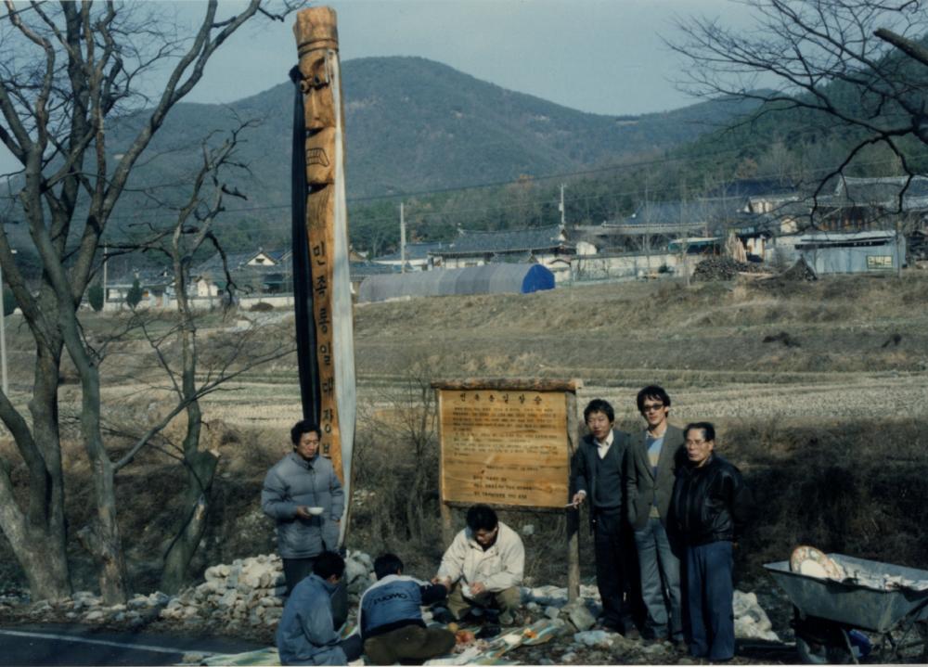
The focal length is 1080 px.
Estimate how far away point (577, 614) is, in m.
8.336
